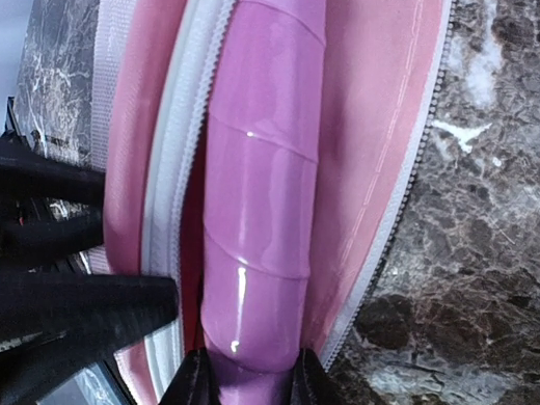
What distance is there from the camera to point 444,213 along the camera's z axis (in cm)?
7.6

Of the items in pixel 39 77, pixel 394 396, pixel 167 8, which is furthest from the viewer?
pixel 39 77

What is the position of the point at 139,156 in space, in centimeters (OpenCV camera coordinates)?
(-2.9, -1.0, 7.5)

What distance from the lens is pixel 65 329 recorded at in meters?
0.065

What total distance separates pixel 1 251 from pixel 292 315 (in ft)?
0.318

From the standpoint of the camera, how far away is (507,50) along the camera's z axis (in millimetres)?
62

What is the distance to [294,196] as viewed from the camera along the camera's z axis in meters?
0.073

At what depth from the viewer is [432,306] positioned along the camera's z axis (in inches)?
3.09

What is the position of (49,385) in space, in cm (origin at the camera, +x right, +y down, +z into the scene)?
(-5.7, 5.0, 7.3)

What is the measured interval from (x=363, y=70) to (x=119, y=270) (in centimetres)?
7.9

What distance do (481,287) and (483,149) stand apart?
0.102 feet

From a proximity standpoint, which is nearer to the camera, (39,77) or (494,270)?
(494,270)

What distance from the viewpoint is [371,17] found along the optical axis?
0.077m

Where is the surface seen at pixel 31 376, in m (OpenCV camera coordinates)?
(-0.060, 0.046, 0.069)

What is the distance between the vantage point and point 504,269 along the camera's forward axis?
6.7cm

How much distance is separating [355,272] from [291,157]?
3.7 cm

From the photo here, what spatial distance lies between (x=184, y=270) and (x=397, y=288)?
5.4 centimetres

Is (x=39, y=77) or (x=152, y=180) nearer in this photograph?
(x=152, y=180)

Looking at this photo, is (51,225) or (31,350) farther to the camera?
(51,225)

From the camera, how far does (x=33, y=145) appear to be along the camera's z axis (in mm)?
299

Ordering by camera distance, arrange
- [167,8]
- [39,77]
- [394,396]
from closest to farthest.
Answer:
[167,8] < [394,396] < [39,77]

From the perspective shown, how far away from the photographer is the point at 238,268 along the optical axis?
0.245 feet

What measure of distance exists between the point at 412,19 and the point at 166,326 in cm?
9.7
